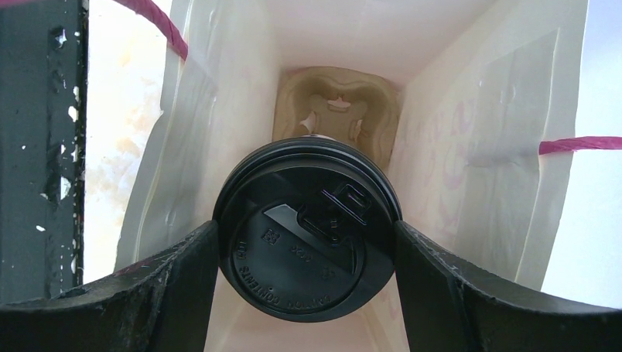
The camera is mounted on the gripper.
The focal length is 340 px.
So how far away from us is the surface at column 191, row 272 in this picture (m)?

The camera is 0.104 m from the surface at column 191, row 272.

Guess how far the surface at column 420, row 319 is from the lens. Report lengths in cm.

10.6 cm or so.

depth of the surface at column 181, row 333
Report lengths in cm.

Around 9.6 cm.

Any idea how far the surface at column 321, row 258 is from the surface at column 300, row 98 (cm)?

roughly 21.8 cm

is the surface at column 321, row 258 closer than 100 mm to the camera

nope

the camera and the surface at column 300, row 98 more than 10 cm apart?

yep

